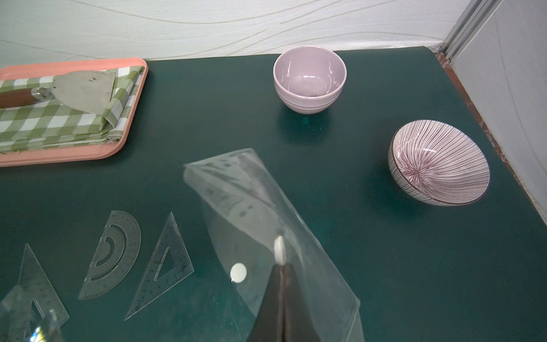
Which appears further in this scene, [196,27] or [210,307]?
[196,27]

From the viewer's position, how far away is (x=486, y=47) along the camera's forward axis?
0.38m

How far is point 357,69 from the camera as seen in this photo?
0.41 meters

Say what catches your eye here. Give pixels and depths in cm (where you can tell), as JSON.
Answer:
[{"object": "pouch", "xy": [251, 201]}, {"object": "set squares", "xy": [161, 266], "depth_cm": 24.5}, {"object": "striped bowl", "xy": [438, 166], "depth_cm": 27.7}]

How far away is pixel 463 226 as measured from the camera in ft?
0.86

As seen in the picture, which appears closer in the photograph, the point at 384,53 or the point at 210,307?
the point at 210,307

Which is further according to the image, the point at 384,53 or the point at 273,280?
the point at 384,53

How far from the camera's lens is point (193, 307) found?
0.742ft

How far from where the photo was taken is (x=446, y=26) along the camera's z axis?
0.41 metres

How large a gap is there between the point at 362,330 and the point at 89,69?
63.4cm

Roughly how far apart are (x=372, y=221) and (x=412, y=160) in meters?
0.11

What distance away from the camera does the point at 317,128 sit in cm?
33.9

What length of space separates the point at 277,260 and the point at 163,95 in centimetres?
39.7

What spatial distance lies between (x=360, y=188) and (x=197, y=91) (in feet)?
1.13

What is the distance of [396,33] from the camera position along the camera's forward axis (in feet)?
1.36

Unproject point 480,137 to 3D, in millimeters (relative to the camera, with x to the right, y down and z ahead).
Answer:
(345, -47, 328)

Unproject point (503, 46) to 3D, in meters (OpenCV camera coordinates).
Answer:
(0.417, -0.208, 0.355)

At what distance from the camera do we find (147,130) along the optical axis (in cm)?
34.1
